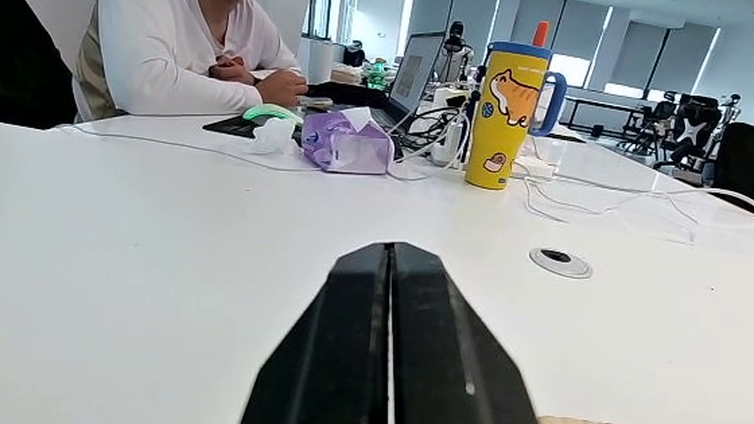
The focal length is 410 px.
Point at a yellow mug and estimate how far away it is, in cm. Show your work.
Pixel: (517, 66)
Edges: (504, 187), (532, 46)
Size in pixels = √((532 - 504)² + (187 - 46)²) = 144 px
True size ≈ 20.5 cm
Distance from the camera = focal length × true size / size in pixels = 410 × 20.5 / 144 = 58.4 cm
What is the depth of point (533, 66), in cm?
57.0
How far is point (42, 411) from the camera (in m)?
0.168
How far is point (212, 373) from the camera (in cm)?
20.2
